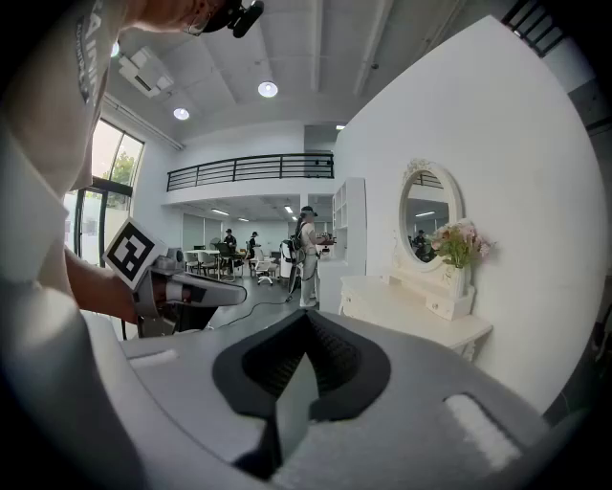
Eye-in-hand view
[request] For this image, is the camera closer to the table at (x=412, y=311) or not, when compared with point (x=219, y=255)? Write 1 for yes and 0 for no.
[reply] 1
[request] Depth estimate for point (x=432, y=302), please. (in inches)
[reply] Point (x=432, y=302) sits about 19.9 inches away.
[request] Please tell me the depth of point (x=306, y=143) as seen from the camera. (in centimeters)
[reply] About 383.3 centimeters.
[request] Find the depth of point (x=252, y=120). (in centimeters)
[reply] I'd say 344.1 centimeters.
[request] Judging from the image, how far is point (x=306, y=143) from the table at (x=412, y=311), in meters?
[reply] Best guess: 4.652 meters.
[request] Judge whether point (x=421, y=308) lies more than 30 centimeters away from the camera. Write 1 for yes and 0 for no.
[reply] 1
